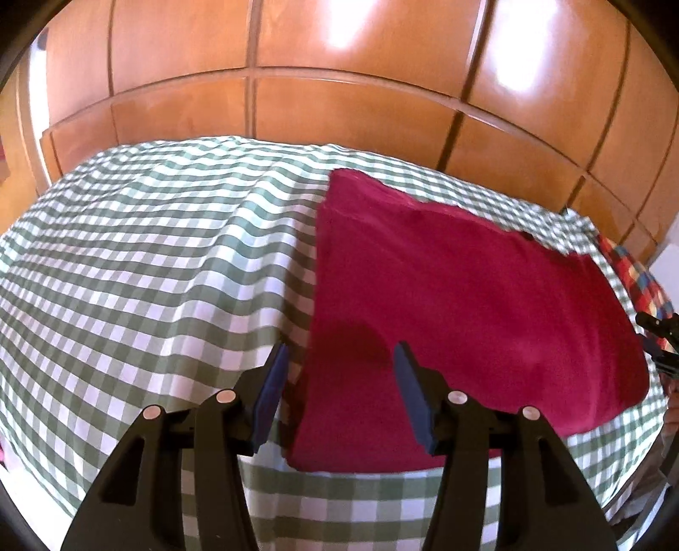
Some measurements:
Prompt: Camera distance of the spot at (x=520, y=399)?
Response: 5.1 inches

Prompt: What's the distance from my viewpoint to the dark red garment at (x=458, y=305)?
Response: 6.8 inches

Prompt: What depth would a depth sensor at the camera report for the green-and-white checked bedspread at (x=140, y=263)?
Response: 8.0 inches

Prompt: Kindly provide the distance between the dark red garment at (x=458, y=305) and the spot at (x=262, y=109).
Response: 18.4 inches

